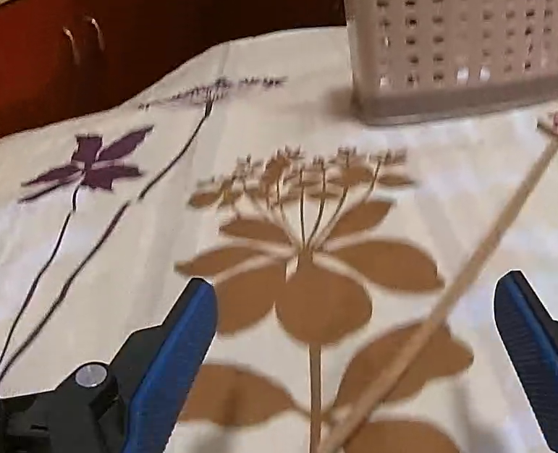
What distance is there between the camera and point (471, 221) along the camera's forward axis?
8.60 inches

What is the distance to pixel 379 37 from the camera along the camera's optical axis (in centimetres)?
27.3

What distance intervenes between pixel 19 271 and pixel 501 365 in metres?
0.275

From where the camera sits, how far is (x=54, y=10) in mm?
637

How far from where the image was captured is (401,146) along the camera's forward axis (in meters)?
0.288

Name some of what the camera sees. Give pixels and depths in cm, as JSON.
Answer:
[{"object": "chopstick", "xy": [437, 310], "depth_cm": 18.0}]

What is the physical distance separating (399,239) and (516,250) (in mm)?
60

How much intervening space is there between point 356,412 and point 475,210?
0.132 m

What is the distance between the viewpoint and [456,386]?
15.1 centimetres

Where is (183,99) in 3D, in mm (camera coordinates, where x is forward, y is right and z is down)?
(430, -99, -125)

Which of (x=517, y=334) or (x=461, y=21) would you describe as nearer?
(x=517, y=334)

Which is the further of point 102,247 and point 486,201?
point 102,247

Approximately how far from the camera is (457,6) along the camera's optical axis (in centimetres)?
25.4

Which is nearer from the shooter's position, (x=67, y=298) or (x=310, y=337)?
(x=310, y=337)

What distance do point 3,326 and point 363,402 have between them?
7.92 inches

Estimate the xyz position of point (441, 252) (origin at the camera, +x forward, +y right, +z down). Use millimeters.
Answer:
(206, 78, 14)

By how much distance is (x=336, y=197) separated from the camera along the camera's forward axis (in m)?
0.257

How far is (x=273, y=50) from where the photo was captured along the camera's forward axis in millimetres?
559
